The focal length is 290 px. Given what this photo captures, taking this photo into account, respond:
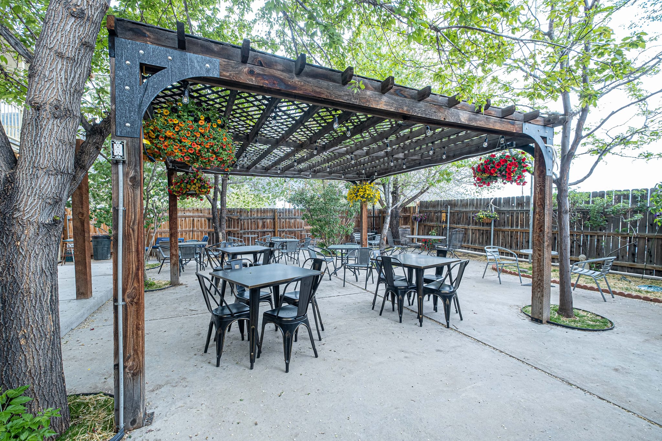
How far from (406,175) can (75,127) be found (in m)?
9.48

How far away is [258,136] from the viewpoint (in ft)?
14.8

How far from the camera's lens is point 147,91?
175 cm

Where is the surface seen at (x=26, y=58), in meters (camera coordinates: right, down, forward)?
(-2.36, -1.25, 2.24)

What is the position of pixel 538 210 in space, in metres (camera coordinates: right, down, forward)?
(2.46, -0.12, 3.43)

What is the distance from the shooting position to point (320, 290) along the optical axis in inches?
196

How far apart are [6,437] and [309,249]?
4075 millimetres

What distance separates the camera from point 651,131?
4.10m

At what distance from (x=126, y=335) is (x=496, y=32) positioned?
4077mm

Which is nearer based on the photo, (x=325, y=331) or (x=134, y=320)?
(x=134, y=320)

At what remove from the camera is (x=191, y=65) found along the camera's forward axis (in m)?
1.90

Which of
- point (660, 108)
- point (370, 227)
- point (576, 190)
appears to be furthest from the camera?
point (370, 227)

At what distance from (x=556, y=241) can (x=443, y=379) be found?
684 centimetres

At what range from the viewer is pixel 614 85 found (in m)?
3.49

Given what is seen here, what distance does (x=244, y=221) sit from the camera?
34.9 feet

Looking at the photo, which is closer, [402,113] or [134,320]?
[134,320]

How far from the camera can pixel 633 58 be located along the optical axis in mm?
3492

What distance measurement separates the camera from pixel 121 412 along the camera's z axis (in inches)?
66.4

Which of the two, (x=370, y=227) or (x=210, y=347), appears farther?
(x=370, y=227)

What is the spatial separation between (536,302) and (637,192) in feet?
14.5

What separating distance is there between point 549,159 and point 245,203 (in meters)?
10.6

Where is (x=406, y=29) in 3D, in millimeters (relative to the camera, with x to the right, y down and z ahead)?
(891, -2261, 3438)

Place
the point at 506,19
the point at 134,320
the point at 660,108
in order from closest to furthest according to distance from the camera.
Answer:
the point at 134,320
the point at 506,19
the point at 660,108
